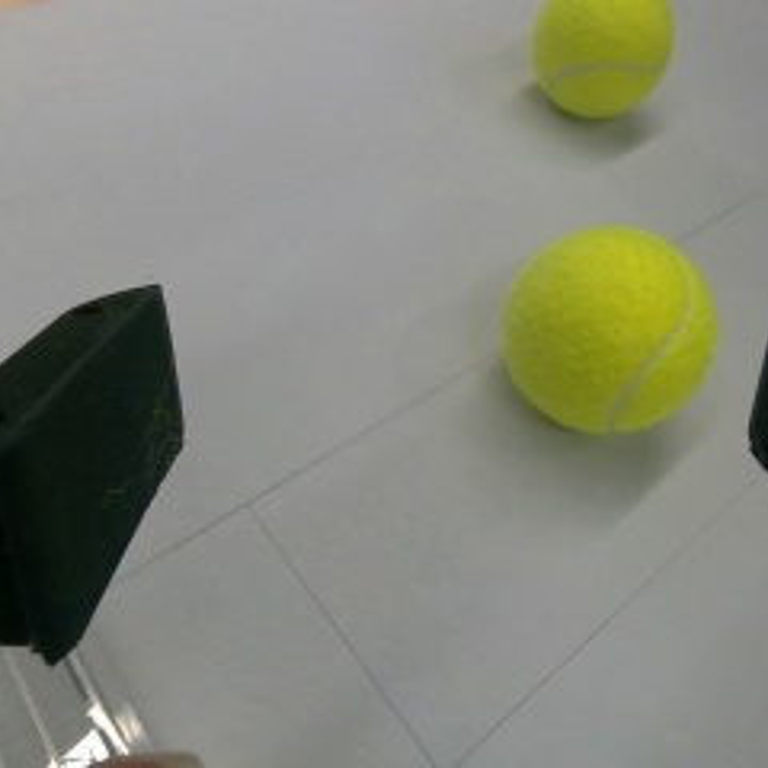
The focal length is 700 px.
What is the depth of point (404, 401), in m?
0.236
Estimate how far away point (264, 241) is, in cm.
27.0
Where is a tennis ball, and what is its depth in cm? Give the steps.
Position in the image: (612, 328)
Endpoints: (507, 331), (715, 331)
Apparent size = 715 - 507 = 208 px
Actual size: about 6.1 cm
Distance from the camera = focal length * actual size / apparent size = 700 * 6.1 / 208 = 20.5 cm
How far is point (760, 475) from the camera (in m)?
0.240
